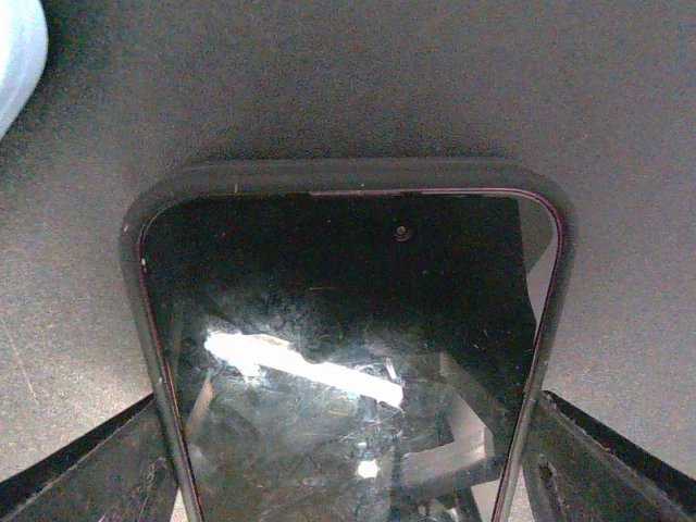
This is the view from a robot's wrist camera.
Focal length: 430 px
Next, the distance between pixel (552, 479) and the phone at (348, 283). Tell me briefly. Best guess: 5.4 cm.
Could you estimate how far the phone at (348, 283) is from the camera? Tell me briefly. 7.1 cm or so.
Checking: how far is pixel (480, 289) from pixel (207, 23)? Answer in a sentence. I get 6.0 cm.
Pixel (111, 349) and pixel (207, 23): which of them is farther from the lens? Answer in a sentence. Pixel (111, 349) is deeper.
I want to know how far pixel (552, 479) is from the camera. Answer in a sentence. I'd say 7.9 cm.
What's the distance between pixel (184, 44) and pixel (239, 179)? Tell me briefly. Roughly 2.2 cm.
